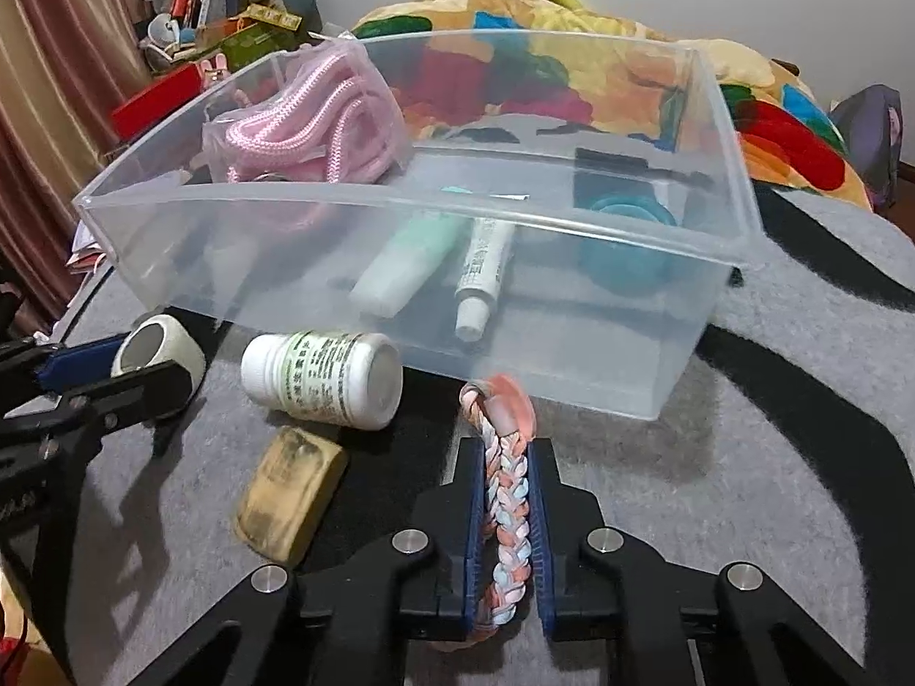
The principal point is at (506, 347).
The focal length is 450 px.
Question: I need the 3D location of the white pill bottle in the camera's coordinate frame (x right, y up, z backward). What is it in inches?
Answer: (-1.9, -0.4, -4.7)

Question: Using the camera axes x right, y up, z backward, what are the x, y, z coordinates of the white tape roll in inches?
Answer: (-4.9, -0.2, -5.3)

